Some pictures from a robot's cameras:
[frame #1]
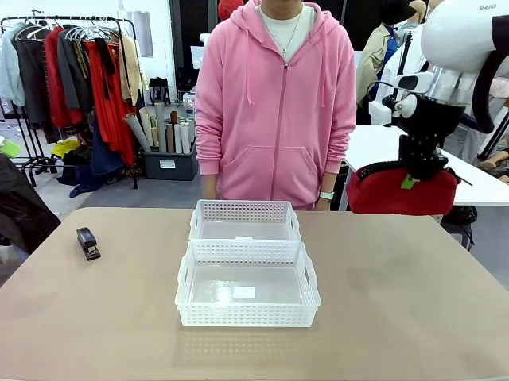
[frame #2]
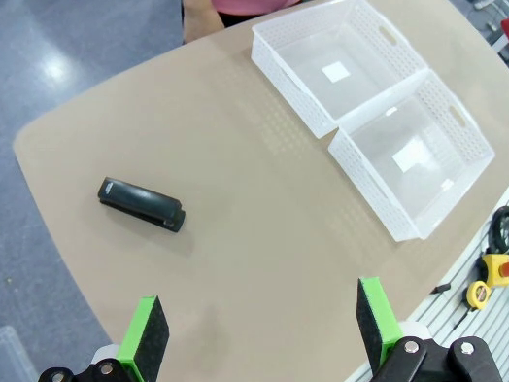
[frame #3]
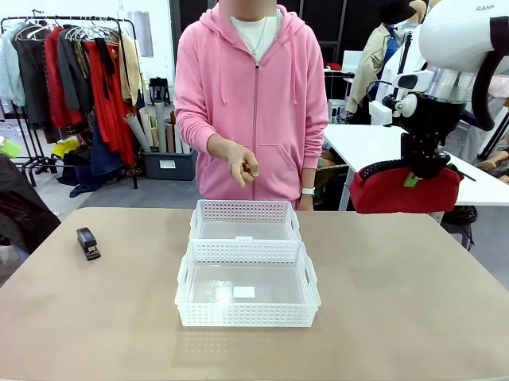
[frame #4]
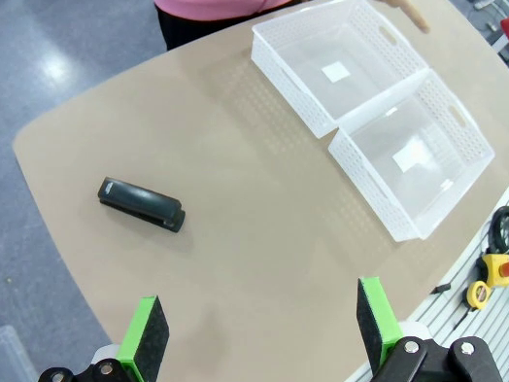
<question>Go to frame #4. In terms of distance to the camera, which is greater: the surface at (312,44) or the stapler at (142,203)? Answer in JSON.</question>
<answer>{"value": "surface at (312,44)"}</answer>
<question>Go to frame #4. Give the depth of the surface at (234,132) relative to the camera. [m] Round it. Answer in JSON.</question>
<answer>{"value_m": 0.55}</answer>
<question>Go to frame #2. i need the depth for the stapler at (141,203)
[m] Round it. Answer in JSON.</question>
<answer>{"value_m": 0.43}</answer>
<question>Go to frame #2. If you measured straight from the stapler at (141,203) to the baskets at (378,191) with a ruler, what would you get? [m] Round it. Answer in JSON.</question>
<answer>{"value_m": 0.34}</answer>
